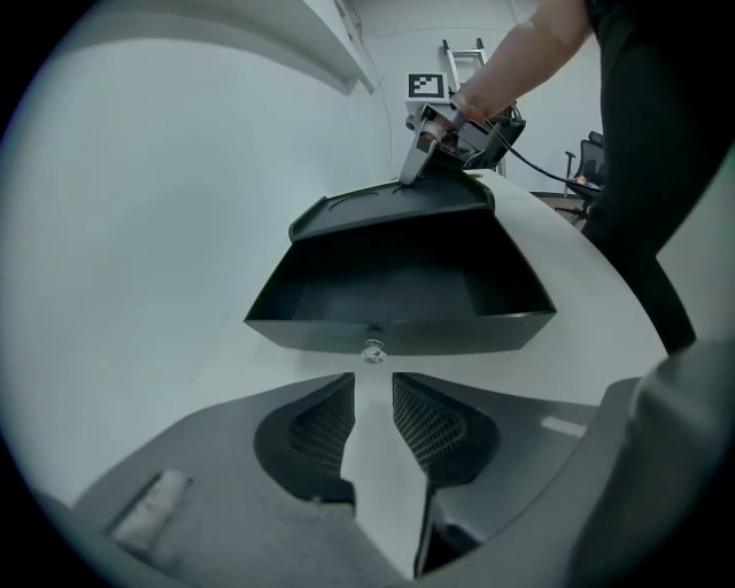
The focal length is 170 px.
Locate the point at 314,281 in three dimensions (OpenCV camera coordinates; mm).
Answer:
(-77, -15, 239)

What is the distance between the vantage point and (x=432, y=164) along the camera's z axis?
0.247 m

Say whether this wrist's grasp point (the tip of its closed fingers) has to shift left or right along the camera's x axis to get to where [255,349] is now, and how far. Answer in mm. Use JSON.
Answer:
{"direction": "left", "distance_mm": 150}

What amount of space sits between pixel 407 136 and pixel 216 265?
6.322 ft

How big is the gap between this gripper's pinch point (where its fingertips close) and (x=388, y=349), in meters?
0.029

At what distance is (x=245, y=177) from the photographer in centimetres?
26.8

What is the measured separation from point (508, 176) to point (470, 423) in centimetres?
248.8

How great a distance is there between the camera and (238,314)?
24.6 cm

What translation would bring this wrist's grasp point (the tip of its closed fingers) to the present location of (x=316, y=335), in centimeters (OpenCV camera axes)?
(-5.0, -1.8, 2.4)

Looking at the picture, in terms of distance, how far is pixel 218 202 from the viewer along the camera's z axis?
0.731 ft

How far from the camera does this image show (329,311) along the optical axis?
19.7cm

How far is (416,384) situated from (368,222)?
152 millimetres

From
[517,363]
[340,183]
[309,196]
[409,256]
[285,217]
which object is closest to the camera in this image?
[517,363]

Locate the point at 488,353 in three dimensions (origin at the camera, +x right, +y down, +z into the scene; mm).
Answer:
(99, 50, 122)

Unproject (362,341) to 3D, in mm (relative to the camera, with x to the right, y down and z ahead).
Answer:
(-5, 39, 134)

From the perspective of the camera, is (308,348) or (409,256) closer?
(308,348)

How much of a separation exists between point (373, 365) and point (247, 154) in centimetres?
45.4

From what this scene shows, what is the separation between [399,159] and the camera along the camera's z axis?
1.478 meters

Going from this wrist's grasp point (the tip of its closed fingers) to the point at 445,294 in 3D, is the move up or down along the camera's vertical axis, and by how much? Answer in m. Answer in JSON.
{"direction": "up", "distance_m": 0.051}

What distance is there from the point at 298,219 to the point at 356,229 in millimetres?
89

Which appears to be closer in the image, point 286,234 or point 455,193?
point 455,193

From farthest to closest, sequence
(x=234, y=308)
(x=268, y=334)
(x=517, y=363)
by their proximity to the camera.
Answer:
(x=234, y=308) → (x=268, y=334) → (x=517, y=363)

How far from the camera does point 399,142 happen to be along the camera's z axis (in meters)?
1.378

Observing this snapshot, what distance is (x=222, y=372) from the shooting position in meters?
0.177

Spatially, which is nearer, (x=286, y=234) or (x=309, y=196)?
(x=286, y=234)

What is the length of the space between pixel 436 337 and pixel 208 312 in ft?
1.015

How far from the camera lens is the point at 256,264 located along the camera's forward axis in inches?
12.16
